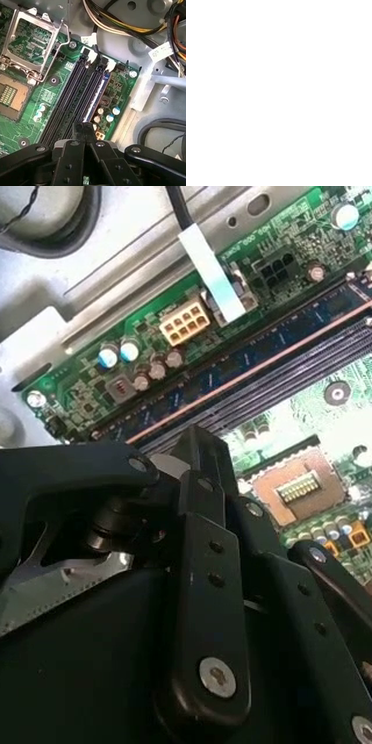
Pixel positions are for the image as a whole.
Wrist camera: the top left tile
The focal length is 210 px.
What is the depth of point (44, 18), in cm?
19.9
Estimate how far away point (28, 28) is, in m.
0.226
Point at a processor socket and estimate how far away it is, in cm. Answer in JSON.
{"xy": [7, 93], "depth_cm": 22.3}
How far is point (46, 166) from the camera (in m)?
0.099
